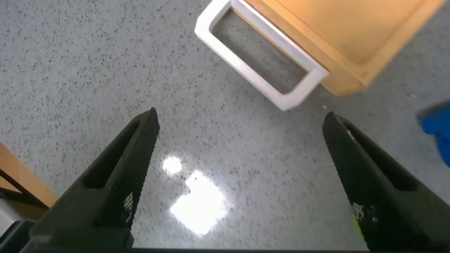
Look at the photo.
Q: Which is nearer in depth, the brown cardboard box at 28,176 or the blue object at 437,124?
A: Pretty sure it's the blue object.
